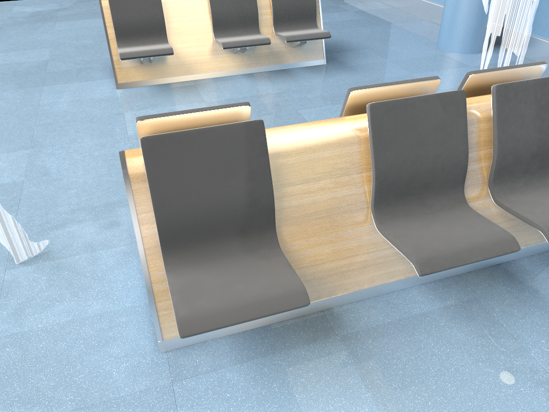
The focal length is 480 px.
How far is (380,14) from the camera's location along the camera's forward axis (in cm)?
734

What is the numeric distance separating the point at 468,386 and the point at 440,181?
0.90 metres

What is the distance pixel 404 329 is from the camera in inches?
84.9

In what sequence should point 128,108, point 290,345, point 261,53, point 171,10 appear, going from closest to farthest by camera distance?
point 290,345, point 128,108, point 171,10, point 261,53

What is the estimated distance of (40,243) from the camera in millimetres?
2619

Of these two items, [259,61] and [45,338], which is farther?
[259,61]

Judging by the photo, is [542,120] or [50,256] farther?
[50,256]

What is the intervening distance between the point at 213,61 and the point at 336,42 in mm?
1884

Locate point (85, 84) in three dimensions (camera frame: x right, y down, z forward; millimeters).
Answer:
(-1946, -1250, 4895)

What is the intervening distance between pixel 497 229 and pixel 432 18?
5677mm

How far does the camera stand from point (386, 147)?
2097 mm

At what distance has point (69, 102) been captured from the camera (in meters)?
4.48

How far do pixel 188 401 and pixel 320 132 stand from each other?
1236mm

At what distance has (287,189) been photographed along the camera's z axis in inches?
81.7

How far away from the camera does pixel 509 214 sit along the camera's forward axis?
8.10 feet

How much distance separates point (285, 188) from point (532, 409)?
1296mm

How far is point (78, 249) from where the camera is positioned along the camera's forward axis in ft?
8.73

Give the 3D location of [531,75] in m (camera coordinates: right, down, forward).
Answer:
(1.35, -0.69, 2.51)

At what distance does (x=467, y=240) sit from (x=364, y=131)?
2.12 ft

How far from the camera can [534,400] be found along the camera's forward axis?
1.85 metres

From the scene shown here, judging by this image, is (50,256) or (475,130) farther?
(50,256)

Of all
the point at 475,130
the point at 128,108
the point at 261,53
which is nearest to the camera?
the point at 475,130

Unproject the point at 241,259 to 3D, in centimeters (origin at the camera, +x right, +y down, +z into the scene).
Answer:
(-14, 22, 198)
